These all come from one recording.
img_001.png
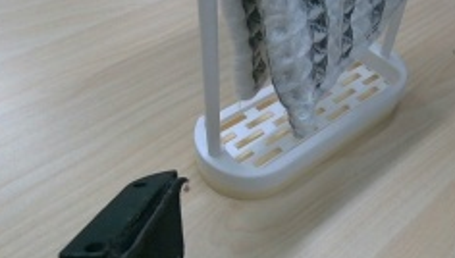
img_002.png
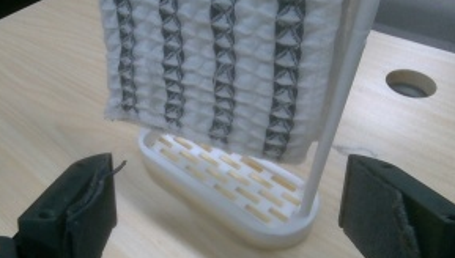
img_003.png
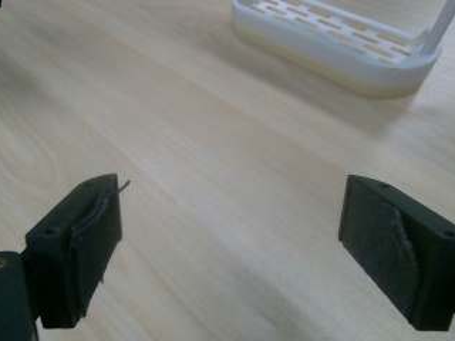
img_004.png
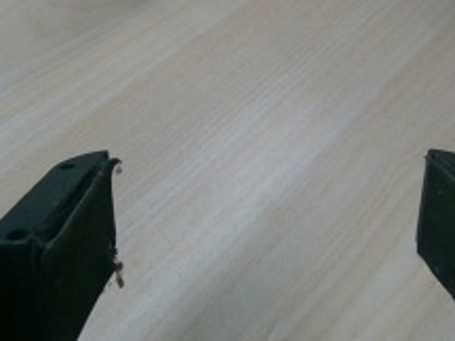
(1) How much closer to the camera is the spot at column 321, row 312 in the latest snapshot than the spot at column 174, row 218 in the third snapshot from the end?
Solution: 12.0 centimeters
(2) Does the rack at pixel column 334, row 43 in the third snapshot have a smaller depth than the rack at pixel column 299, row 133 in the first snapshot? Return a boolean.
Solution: False
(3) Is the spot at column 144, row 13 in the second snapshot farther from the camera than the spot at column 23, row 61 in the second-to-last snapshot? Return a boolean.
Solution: False
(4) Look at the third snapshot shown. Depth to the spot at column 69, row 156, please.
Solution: 20.0 centimeters
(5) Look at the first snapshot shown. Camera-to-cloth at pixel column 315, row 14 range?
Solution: 16.6 centimeters
